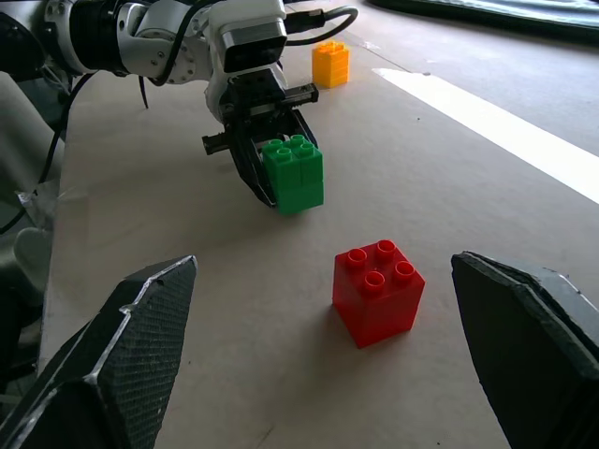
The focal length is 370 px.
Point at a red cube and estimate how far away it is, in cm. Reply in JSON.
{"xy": [377, 289], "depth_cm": 15.9}
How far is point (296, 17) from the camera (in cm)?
25.5
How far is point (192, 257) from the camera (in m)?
0.10
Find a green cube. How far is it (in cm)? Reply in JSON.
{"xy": [293, 172], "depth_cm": 22.8}
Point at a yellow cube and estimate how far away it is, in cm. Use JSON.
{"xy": [330, 63], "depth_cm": 39.5}
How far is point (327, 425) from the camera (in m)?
0.15
